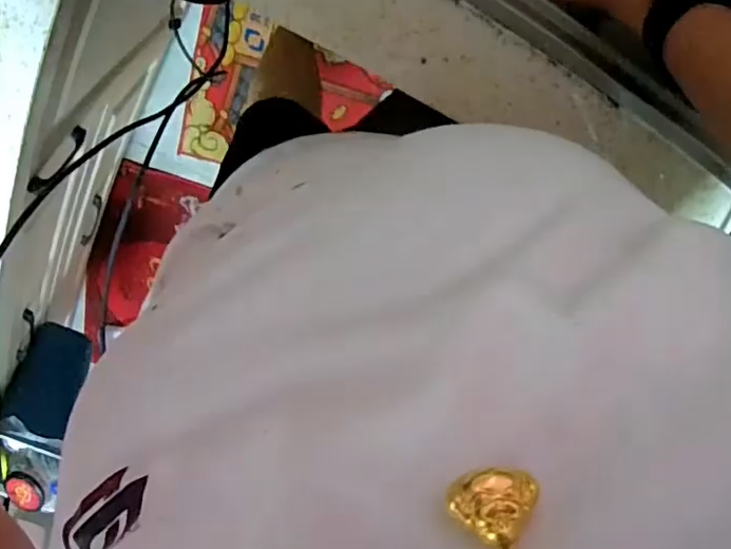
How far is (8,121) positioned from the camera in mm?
477

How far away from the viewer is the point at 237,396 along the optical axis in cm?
18.6

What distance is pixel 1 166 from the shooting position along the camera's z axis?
507 millimetres

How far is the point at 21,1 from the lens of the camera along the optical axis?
41.0 cm
